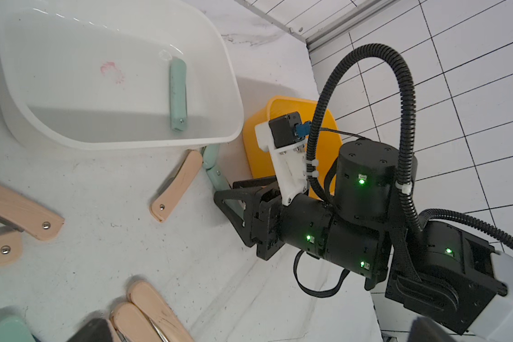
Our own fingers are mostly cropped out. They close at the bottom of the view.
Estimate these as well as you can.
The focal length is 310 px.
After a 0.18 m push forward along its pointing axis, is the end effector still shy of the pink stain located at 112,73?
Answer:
yes
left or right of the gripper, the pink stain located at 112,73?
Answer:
left
